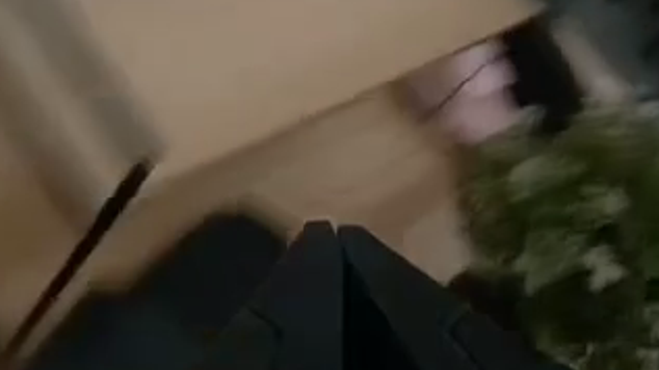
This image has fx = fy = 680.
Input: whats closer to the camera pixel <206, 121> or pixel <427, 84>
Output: Pixel <206, 121>
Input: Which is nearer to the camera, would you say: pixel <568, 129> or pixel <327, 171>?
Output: Pixel <568, 129>
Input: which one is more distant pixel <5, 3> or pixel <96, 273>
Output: Pixel <96, 273>
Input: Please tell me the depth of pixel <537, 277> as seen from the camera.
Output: 35.8 cm
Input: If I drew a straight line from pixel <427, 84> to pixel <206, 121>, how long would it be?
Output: 37.9 cm
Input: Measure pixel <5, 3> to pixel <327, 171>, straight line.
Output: 30.2 cm
